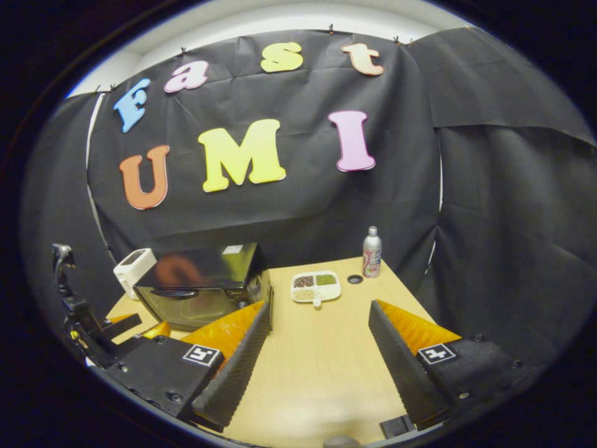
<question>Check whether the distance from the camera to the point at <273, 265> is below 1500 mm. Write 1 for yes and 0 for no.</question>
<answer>1</answer>
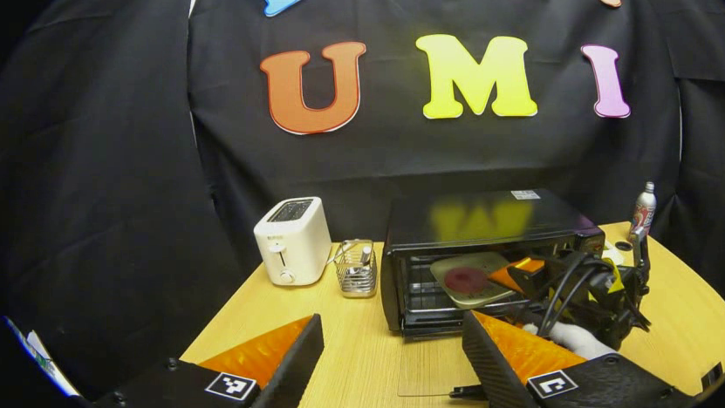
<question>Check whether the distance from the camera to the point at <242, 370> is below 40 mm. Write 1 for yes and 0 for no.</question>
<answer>0</answer>
